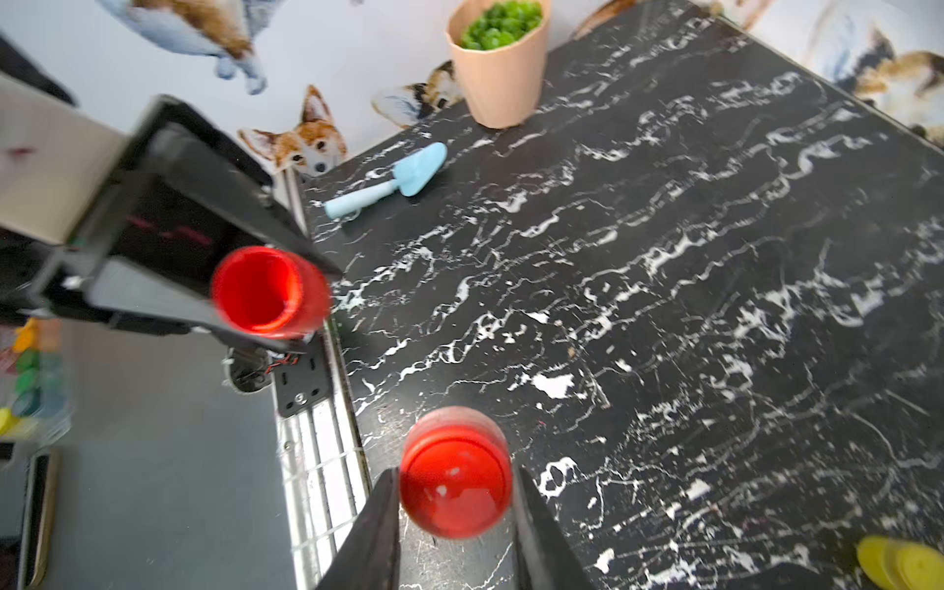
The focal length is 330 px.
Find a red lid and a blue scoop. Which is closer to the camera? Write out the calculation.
Red lid: pixel (457, 461), depth ≈ 8.8 cm
Blue scoop: pixel (418, 166), depth ≈ 50.0 cm
Comparison: 8.8 < 50.0
Answer: red lid
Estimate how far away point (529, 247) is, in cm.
42.0
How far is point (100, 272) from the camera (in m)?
0.133
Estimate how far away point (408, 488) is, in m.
0.088
